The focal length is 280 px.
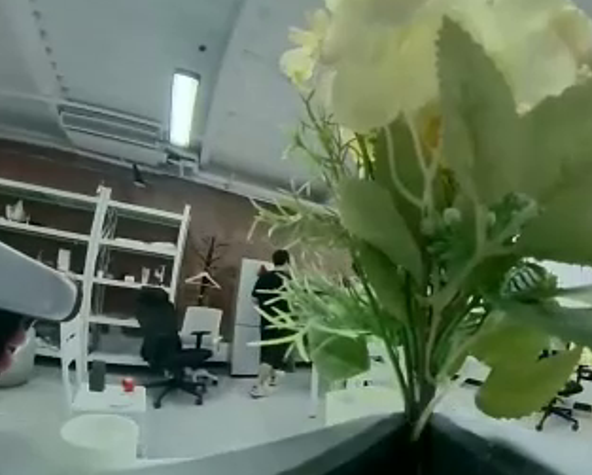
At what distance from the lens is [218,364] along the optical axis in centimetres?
368.2

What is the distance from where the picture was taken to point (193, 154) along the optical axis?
12.578 feet

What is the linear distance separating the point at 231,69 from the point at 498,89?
2.54m

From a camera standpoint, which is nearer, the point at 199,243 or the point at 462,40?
the point at 462,40

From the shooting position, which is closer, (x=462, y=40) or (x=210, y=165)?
(x=462, y=40)

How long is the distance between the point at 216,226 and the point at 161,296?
1.33 metres

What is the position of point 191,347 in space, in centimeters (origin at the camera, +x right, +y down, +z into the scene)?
(-117.6, 112.7, 312.3)

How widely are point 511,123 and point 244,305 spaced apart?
376.5 centimetres

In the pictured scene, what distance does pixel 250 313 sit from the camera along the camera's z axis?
3.68 m

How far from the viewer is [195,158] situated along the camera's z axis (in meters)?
3.87

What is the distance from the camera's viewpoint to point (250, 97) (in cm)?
279.0

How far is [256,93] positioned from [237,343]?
275.5cm

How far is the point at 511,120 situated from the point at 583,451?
2.64 metres

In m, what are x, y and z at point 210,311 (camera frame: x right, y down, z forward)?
(-1.033, 0.837, 3.510)

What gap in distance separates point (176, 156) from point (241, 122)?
3.543 feet

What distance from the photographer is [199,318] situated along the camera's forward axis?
3424mm

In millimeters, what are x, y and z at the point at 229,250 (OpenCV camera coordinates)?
(-916, 173, 4204)

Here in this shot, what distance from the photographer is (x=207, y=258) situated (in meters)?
4.06

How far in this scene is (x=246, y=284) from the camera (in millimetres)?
3708

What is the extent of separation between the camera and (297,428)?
2.14 metres
